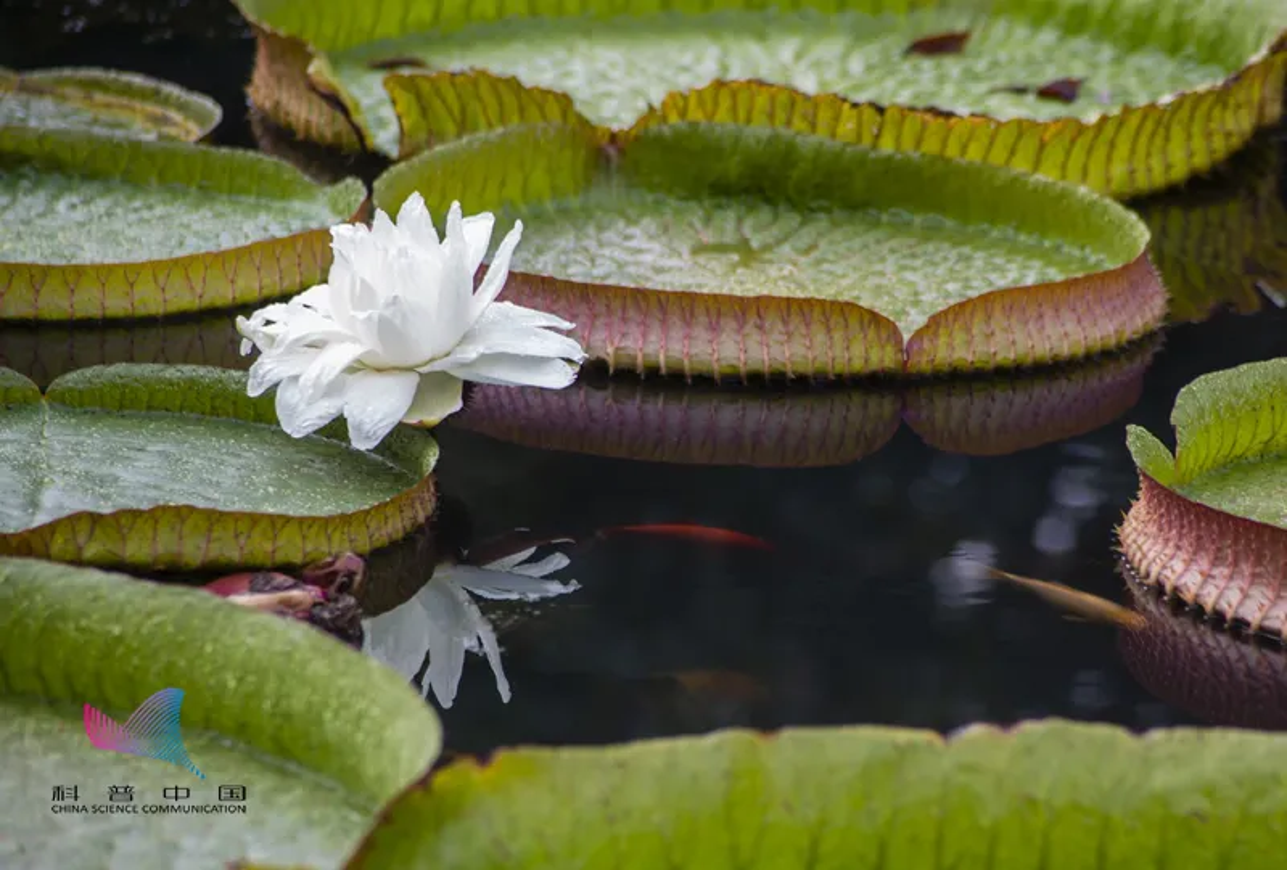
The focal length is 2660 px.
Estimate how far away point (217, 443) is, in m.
2.078
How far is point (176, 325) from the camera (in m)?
2.439
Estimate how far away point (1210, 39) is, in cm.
301.0
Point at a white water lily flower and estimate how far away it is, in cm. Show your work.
Pixel: (401, 328)
Edge pixels: (253, 367), (571, 325)
Size in the image = sqrt((571 - 253)**2 + (367 - 325)**2) = 321 px
Actual size ~ 24.3 cm
Distance from the camera = focal length * actual size / size in the image = 2660 * 24.3 / 321 = 201.4 cm
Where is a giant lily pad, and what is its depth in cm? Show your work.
Pixel: (800, 253)
Edge pixels: (375, 195), (1160, 291)
Size in the image = sqrt((1160 - 375)**2 + (291 - 195)**2) = 791 px
Actual size ~ 74.1 cm
Distance from the camera = focal length * actual size / size in the image = 2660 * 74.1 / 791 = 249.2 cm
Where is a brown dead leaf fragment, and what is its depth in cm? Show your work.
Pixel: (1049, 89)
Edge pixels: (996, 89), (1080, 89)
Size in the image = 1080 - 996 = 84 px
Actual size ~ 9.2 cm
Distance from the camera = focal length * actual size / size in the image = 2660 * 9.2 / 84 = 291.3 cm
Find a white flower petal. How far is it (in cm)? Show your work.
Pixel: (505, 343)
Edge pixels: (422, 367), (576, 341)
Size in the image = sqrt((576 - 422)**2 + (367 - 341)**2) = 156 px
Actual size ~ 12.1 cm
Distance from the camera = focal length * actual size / size in the image = 2660 * 12.1 / 156 = 206.3 cm
